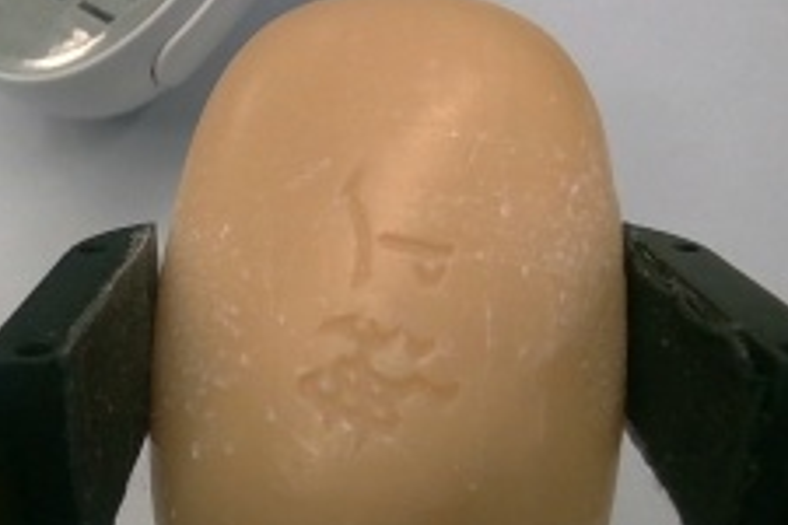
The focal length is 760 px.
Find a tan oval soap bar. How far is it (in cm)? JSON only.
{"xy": [390, 337], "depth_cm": 8.3}
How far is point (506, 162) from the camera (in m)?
0.090
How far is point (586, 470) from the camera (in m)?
0.088
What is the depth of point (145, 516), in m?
0.199
